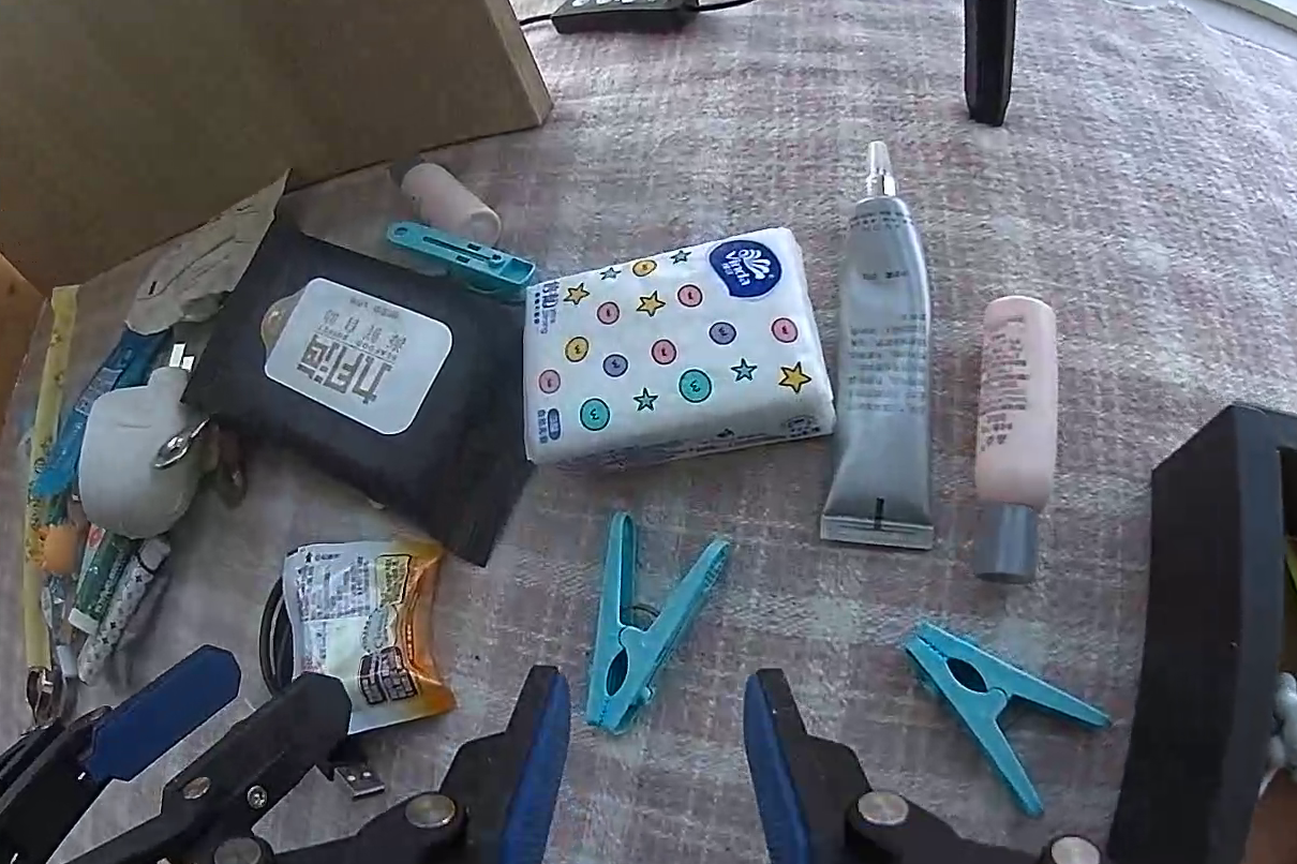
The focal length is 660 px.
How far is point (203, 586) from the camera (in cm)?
22.3
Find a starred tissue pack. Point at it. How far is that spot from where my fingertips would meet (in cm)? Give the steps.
Where the fingertips would meet: at (660, 695), depth ≈ 12.9 cm
Starred tissue pack: at (675, 346), depth ≈ 15.3 cm
Forward = object depth − fingertip depth = 15.3 − 12.9 = 2.4 cm
Right of the fingertips ≈ 0.4 cm
Down from the fingertips ≈ -7.6 cm
Total distance = √(forward² + right² + down²) = √(2.4² + 0.4² + (-7.6)²) = 8.0 cm
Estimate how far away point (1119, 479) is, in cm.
14.1
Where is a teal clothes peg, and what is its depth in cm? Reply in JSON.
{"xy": [641, 637], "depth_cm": 15.6}
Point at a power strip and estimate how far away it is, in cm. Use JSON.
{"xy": [626, 10], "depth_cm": 21.8}
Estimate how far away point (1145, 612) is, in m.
0.132
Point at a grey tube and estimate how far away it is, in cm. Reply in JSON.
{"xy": [884, 378], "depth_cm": 15.8}
